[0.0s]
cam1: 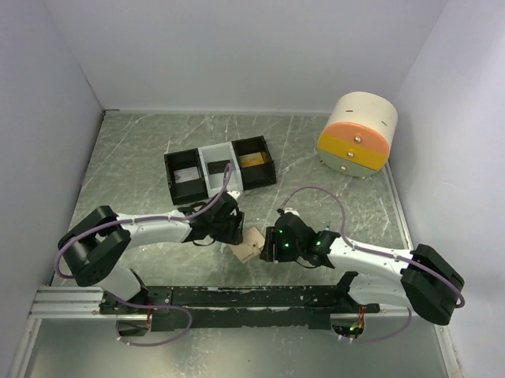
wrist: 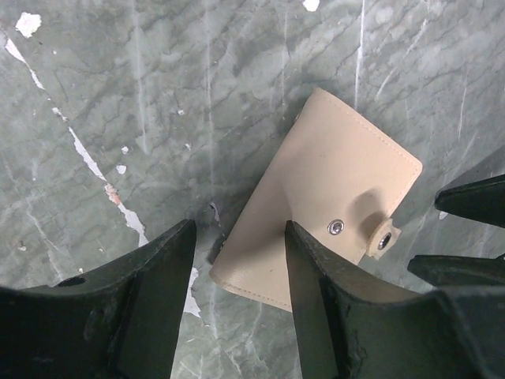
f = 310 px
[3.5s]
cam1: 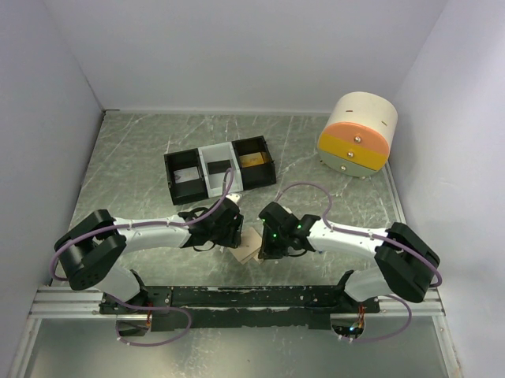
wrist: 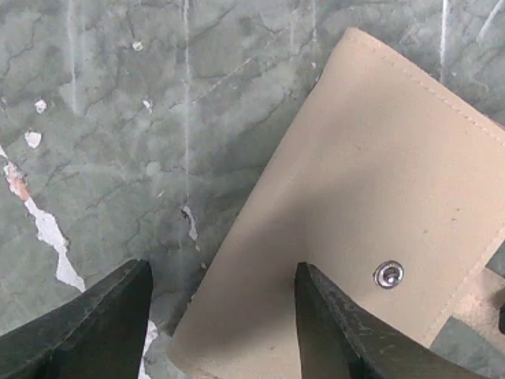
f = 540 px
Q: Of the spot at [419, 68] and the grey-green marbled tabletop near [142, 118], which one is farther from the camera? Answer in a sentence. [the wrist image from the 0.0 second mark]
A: As for the grey-green marbled tabletop near [142, 118] and the spot at [419, 68], the farther away is the spot at [419, 68].
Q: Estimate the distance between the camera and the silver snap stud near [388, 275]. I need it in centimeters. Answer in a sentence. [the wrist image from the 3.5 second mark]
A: From where the picture was taken, the silver snap stud near [388, 275] is about 15.7 centimetres away.
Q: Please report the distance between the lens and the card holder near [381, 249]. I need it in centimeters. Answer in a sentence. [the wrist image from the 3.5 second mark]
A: The card holder near [381, 249] is at a depth of 15.5 centimetres.
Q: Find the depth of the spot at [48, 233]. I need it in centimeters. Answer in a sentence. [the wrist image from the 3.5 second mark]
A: The z-distance from the camera to the spot at [48, 233] is 14.4 centimetres.
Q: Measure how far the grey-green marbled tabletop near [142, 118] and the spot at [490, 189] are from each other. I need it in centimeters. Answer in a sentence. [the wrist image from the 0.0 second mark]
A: Measured point to point, the grey-green marbled tabletop near [142, 118] and the spot at [490, 189] are 18.5 centimetres apart.
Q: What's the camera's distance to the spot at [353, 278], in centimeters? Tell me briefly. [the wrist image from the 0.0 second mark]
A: The spot at [353, 278] sits 8.0 centimetres from the camera.
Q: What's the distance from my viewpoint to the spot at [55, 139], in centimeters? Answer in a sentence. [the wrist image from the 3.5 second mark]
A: As far as I can tell, the spot at [55, 139] is 13.8 centimetres from the camera.
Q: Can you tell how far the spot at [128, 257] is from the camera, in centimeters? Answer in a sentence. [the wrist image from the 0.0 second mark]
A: The photo places the spot at [128, 257] at a depth of 9.7 centimetres.
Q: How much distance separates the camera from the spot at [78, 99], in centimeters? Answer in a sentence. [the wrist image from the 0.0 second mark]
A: Seen from the camera, the spot at [78, 99] lies at a depth of 12.0 centimetres.
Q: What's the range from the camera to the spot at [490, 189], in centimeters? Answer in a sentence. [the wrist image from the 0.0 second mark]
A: The photo places the spot at [490, 189] at a depth of 16.9 centimetres.
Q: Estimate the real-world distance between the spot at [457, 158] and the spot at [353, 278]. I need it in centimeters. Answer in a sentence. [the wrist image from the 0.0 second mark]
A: The actual distance between the spot at [457, 158] and the spot at [353, 278] is close to 16.2 centimetres.
